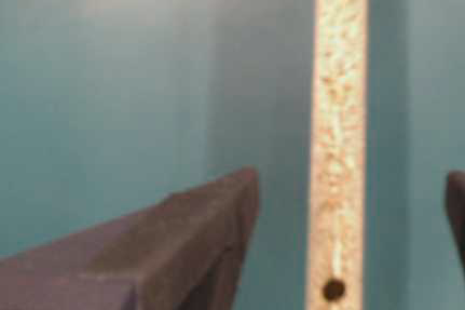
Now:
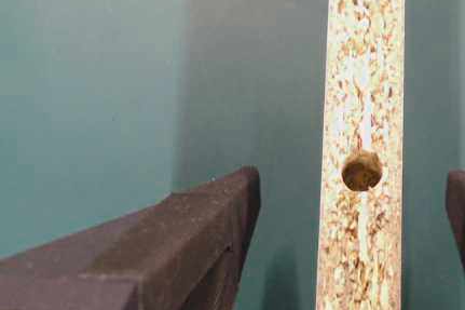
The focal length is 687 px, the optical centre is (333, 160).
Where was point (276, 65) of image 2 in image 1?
[272, 190]
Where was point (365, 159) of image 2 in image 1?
[337, 279]
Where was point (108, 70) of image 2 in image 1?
[146, 196]
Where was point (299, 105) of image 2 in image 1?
[290, 221]
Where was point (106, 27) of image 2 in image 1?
[143, 162]
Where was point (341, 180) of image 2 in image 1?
[321, 298]
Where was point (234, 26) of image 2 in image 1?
[240, 160]
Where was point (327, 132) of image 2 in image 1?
[311, 263]
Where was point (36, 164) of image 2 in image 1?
hidden
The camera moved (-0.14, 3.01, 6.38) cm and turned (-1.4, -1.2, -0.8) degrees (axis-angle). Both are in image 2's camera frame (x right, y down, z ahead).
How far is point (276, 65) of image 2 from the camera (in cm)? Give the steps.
In image 1: (272, 190)
Lens distortion: small
With the camera's turn undone = (272, 190) rotated by (1.4, 1.2, 0.8) degrees = (286, 172)
Shift in y = 172 − 65 = 107 px
Pixels from centre = 172 − 160 = 12 px
Depth = (focal length × move down − pixels from centre × move ahead) ÷ shift = (687 × 3.01 − 12 × 6.38) ÷ 107 = (2067.87 − 76.56) ÷ 107 = 1991.31 ÷ 107 = 18.6 cm
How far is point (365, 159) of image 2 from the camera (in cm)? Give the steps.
In image 1: (337, 279)
Lens distortion: small
With the camera's turn undone = (337, 279) rotated by (1.4, 1.2, 0.8) degrees = (350, 262)
Shift in y = 262 − 159 = 103 px
Pixels from centre = 262 − 160 = 102 px
Depth = (focal length × move down − pixels from centre × move ahead) ÷ shift = (687 × 3.01 − 102 × 6.38) ÷ 103 = (2067.87 − 650.76) ÷ 103 = 1417.11 ÷ 103 = 13.8 cm
